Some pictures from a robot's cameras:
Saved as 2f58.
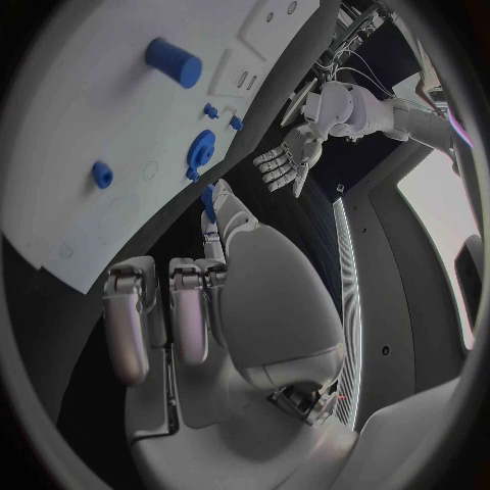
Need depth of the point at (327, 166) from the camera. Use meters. 2.22
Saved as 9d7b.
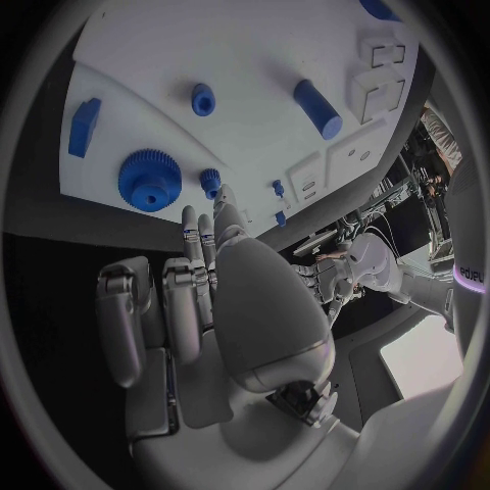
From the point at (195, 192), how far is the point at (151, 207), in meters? 0.05
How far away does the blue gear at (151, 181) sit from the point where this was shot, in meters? 0.10
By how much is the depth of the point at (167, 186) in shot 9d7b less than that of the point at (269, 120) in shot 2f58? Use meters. 0.41
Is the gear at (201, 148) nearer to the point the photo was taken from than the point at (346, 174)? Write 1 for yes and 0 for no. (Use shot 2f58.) 1
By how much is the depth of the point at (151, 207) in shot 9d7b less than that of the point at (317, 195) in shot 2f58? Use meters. 1.91
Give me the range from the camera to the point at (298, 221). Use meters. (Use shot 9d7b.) 0.40
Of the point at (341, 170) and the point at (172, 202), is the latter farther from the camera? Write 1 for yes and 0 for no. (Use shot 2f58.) 0
